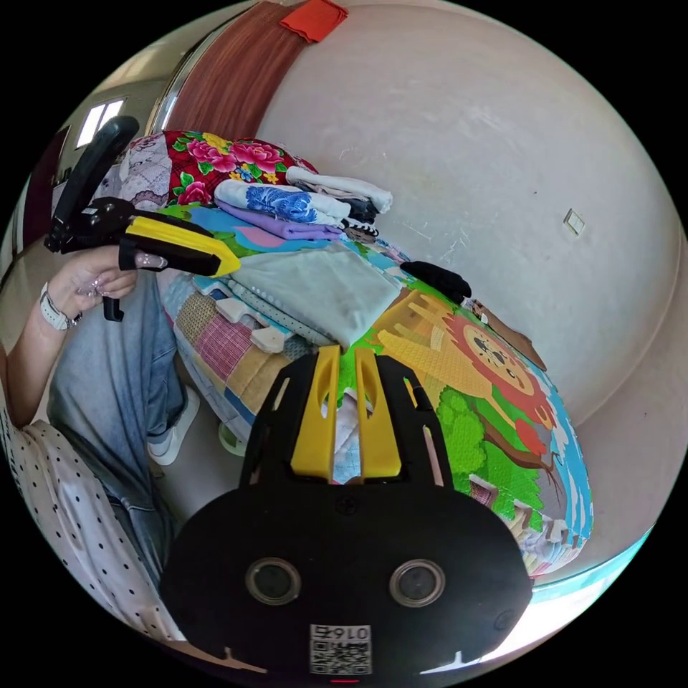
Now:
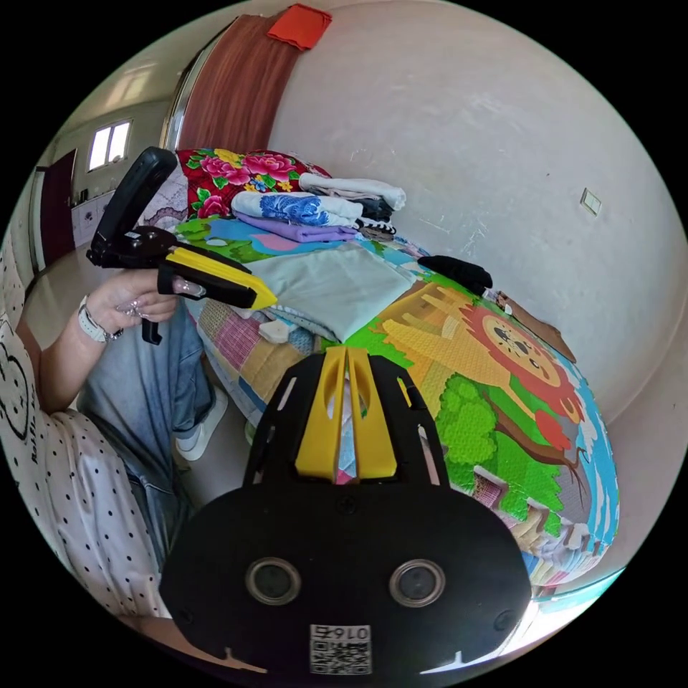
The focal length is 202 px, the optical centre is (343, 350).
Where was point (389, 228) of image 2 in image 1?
[372, 230]
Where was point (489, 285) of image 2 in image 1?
[468, 295]
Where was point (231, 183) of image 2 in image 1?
[216, 170]
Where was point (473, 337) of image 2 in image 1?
[457, 348]
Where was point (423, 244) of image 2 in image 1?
[404, 249]
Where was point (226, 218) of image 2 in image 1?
[207, 207]
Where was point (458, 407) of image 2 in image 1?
[451, 420]
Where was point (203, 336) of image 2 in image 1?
[181, 338]
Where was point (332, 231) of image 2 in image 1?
[318, 229]
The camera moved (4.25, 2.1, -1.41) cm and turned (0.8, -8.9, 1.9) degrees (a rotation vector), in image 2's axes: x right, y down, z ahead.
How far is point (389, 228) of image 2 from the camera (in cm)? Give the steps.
In image 1: (372, 230)
Lens distortion: too large to triangulate
Depth ≈ 105.3 cm
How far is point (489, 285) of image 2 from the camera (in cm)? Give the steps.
In image 1: (468, 295)
Lens distortion: too large to triangulate
Depth ≈ 71.3 cm
